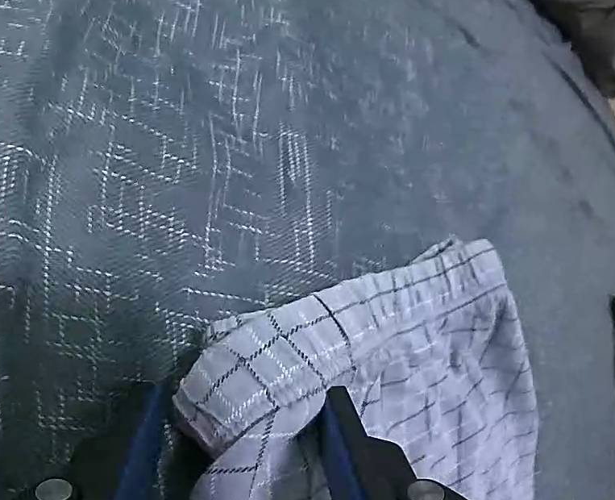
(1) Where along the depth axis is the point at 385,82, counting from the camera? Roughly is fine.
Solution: Its depth is about 25 centimetres.
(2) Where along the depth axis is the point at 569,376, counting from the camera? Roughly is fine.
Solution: Its depth is about 35 centimetres.
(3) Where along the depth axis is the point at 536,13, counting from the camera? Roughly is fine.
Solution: Its depth is about 69 centimetres.
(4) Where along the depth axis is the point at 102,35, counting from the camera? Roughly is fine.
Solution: Its depth is about 12 centimetres.
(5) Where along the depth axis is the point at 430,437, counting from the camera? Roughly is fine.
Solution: Its depth is about 17 centimetres.
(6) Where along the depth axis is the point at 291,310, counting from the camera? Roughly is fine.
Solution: Its depth is about 13 centimetres.
